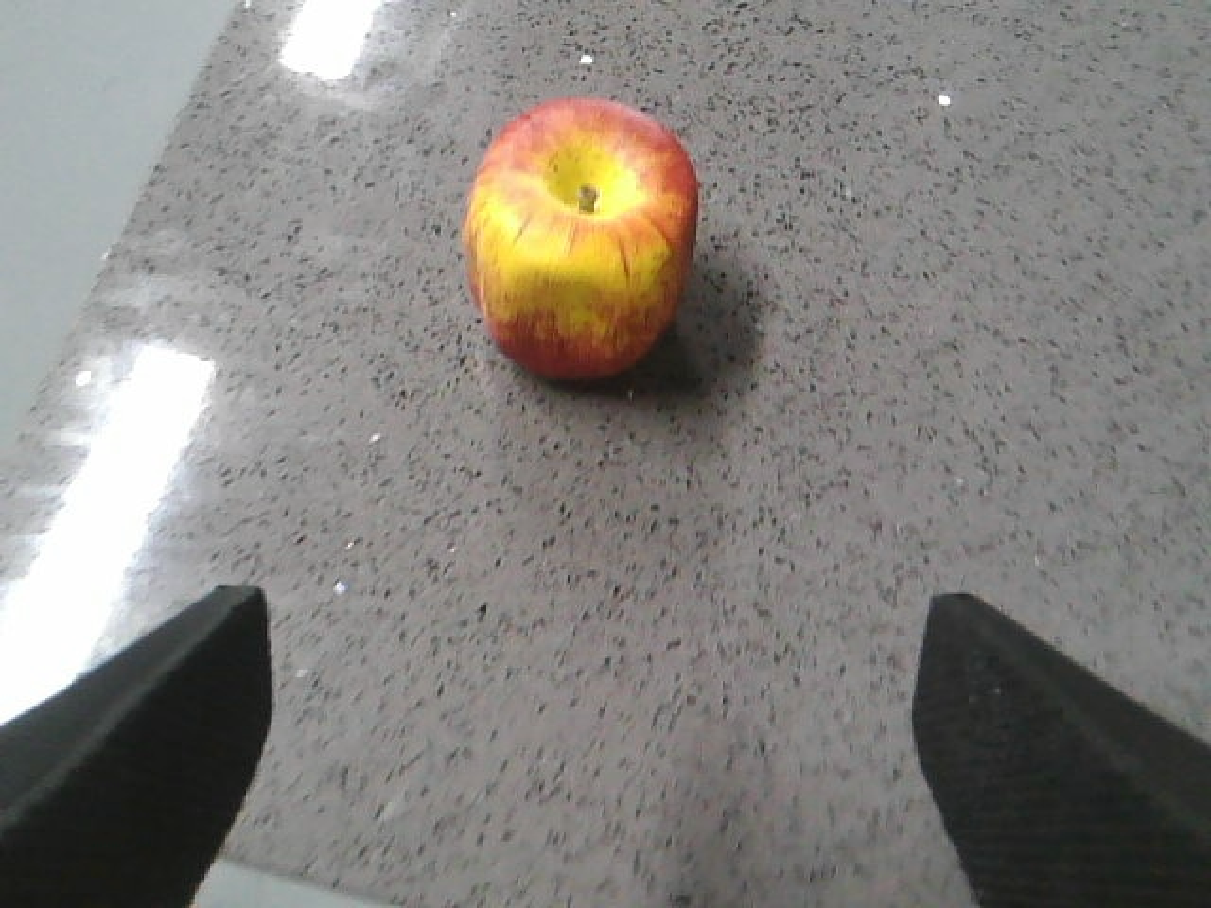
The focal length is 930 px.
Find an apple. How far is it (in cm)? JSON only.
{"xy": [581, 207], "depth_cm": 25.6}
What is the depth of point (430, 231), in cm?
31.9
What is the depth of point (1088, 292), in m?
0.339
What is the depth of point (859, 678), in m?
0.275
